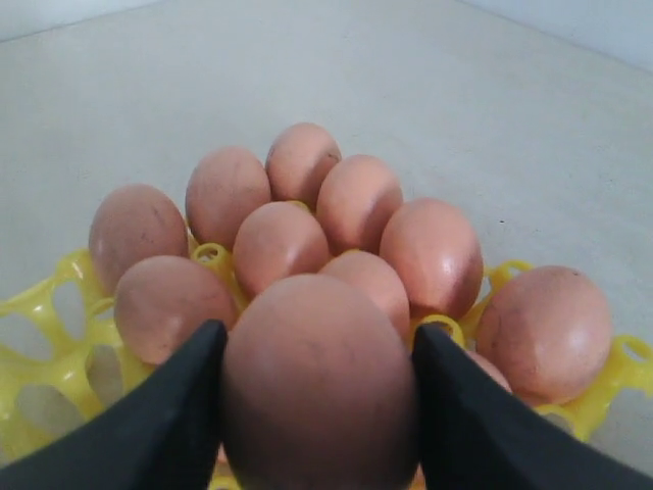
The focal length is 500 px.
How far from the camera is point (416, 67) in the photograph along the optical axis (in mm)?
459

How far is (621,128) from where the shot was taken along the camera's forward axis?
1.192 feet

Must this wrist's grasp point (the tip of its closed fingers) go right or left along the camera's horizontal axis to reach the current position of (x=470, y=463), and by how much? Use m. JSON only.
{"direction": "right", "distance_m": 0.024}

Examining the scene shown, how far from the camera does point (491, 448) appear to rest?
2.81 inches

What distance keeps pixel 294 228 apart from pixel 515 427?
0.138 meters

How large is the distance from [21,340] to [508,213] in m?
0.277

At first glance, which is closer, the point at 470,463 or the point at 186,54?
the point at 470,463

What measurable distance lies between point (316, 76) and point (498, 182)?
20.9cm

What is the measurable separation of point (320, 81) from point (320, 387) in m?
0.396

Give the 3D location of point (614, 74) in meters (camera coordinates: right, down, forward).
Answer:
(0.243, -0.125, 0.424)

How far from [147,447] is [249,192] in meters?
0.178

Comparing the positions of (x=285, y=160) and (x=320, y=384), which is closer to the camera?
(x=320, y=384)

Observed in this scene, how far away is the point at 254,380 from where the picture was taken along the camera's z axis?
9.0 cm

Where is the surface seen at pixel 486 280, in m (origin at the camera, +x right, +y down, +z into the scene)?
(0.069, 0.024, 0.213)

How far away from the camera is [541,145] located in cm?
35.6

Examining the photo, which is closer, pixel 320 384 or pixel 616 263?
pixel 320 384

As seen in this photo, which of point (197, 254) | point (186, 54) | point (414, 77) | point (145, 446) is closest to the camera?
point (145, 446)

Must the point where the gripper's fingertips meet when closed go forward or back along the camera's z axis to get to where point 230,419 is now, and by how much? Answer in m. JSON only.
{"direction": "back", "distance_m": 0.027}

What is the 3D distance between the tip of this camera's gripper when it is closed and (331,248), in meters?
0.117

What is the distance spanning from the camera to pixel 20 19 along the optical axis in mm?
570

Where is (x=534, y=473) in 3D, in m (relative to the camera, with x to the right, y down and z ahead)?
(0.026, 0.031, 0.064)

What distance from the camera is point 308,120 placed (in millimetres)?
403

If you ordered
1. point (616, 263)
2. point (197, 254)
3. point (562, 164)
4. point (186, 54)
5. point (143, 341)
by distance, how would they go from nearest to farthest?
1. point (143, 341)
2. point (197, 254)
3. point (616, 263)
4. point (562, 164)
5. point (186, 54)

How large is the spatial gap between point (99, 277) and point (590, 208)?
272 millimetres

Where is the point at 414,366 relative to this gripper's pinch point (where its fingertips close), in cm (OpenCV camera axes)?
(2.0, -0.1, -1.0)

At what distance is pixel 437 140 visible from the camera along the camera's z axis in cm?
37.0

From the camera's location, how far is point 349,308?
99 millimetres
